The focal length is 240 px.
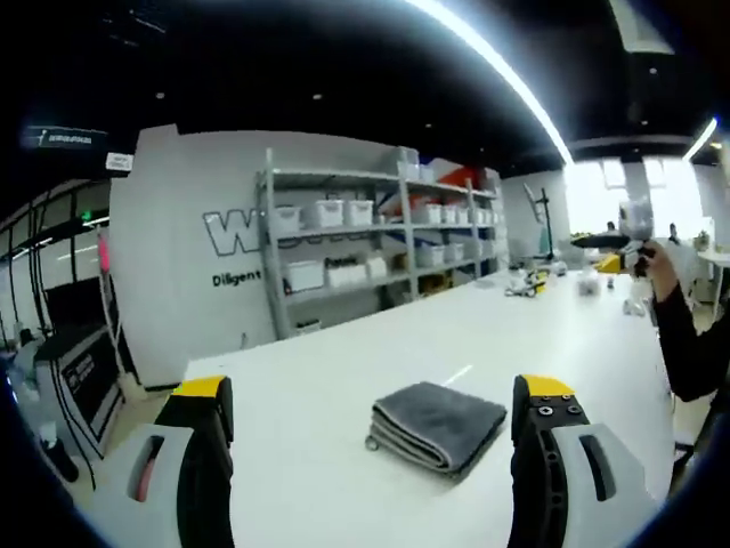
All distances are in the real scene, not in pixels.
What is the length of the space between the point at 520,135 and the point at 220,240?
4.703 m

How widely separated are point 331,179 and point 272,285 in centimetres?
124.9

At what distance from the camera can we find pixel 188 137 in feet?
5.624

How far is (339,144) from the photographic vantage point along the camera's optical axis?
2858 mm

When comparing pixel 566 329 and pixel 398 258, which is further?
pixel 398 258

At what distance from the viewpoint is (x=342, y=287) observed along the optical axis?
241.7 centimetres

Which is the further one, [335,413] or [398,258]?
[398,258]

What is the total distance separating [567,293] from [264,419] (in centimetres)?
138.6

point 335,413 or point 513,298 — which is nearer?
point 335,413

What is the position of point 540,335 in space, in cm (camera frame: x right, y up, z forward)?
(55.6, -20.3, 62.8)

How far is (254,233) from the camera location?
7.576 feet

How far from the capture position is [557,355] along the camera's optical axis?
48.1 centimetres

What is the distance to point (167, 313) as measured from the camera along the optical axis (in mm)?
1686

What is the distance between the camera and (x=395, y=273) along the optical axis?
114.77 inches

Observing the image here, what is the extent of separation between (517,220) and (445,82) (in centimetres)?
446.4

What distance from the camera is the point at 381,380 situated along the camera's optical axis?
559 millimetres

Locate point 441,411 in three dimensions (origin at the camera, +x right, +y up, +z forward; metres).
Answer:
(0.120, -0.229, 0.340)

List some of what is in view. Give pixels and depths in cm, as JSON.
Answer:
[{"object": "white table", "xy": [343, 378], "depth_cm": 59.0}, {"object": "shelves", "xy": [365, 246], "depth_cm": 312.1}, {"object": "folded gray towel", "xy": [436, 425], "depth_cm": 30.7}]
